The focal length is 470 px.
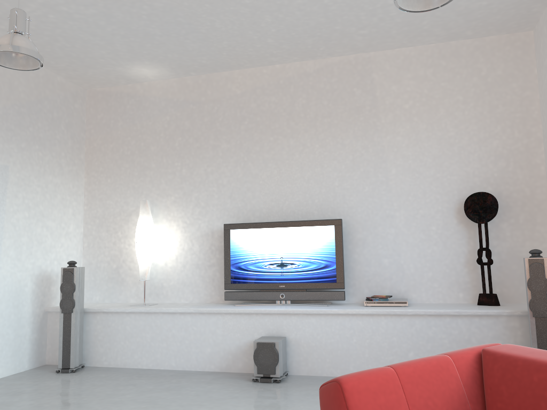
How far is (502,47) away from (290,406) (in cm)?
425

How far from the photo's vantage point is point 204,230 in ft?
19.0

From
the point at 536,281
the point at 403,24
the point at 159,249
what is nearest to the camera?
the point at 536,281

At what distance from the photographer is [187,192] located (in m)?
5.89

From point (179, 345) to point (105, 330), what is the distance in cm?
92

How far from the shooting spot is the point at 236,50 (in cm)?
534

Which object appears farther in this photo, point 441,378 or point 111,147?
point 111,147

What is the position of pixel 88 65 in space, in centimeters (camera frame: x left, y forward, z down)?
(221, 566, -167)

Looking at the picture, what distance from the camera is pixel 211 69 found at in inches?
231

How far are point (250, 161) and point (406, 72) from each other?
81.3 inches

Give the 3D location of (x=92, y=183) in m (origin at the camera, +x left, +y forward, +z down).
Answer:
(2.40, 6.27, -0.29)

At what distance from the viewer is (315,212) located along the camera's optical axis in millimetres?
5443

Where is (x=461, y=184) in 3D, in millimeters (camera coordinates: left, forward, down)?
(-2005, 5058, -214)

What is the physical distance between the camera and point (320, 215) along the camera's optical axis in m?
5.42

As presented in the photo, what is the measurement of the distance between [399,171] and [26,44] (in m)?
3.76

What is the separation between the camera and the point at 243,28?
15.9 ft

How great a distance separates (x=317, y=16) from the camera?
4641mm

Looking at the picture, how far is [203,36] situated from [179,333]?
317 centimetres

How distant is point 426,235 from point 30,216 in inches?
173

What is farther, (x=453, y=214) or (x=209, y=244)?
(x=209, y=244)

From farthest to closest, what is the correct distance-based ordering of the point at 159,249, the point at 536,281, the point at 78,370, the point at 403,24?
the point at 159,249 → the point at 78,370 → the point at 403,24 → the point at 536,281

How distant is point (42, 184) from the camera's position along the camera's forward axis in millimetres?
5564

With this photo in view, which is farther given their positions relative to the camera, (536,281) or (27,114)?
(27,114)
